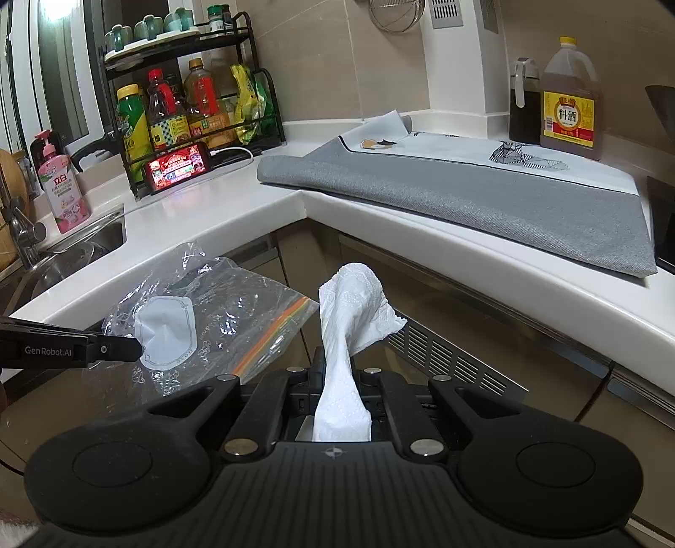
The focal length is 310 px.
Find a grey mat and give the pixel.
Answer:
[464,190]

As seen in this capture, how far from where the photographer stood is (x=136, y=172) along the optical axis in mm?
589

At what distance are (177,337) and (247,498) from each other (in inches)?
7.71

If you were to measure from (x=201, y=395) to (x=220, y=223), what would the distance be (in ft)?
1.032

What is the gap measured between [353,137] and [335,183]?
0.239m

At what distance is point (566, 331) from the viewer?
0.603 ft

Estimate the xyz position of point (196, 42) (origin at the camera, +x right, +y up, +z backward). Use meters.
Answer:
(-0.362, 0.625, -0.583)

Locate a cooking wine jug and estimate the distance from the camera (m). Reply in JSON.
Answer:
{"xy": [572, 110], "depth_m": 0.415}

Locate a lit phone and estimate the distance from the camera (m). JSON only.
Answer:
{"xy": [177, 167], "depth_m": 0.627}

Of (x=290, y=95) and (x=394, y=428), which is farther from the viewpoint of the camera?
(x=290, y=95)

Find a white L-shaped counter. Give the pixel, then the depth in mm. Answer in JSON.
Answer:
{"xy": [236, 202], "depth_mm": 416}

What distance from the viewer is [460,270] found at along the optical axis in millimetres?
250

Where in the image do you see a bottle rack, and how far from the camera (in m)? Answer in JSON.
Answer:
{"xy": [186, 110], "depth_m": 0.626}

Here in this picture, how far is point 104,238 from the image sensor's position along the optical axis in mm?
457

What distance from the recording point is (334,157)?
49.9 cm

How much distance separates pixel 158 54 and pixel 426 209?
0.786 metres

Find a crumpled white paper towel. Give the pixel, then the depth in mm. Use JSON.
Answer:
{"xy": [355, 312], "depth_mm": 136}

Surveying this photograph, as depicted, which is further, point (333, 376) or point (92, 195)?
point (92, 195)

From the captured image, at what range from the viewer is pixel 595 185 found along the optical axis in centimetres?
28.1

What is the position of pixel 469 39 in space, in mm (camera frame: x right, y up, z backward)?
(285, 521, -479)

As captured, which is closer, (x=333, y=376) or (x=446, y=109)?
(x=333, y=376)

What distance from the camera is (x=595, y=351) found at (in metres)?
0.175

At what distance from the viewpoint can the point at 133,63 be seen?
20.51 inches
